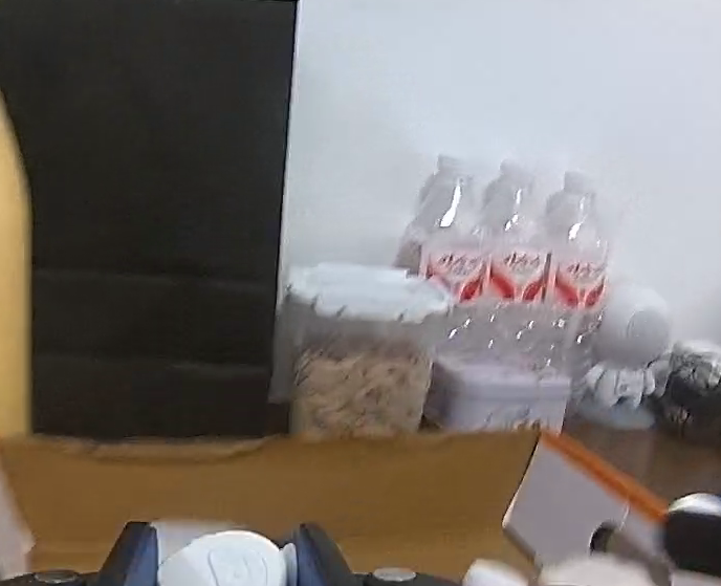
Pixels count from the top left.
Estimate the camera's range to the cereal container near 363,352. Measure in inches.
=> 22.2in
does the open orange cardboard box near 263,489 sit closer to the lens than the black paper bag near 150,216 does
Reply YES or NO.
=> YES
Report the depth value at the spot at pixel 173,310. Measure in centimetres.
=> 53.8cm
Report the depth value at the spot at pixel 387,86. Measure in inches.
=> 26.2in
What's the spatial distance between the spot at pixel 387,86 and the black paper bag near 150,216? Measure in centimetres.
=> 25.4cm
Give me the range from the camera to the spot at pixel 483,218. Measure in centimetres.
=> 69.2cm
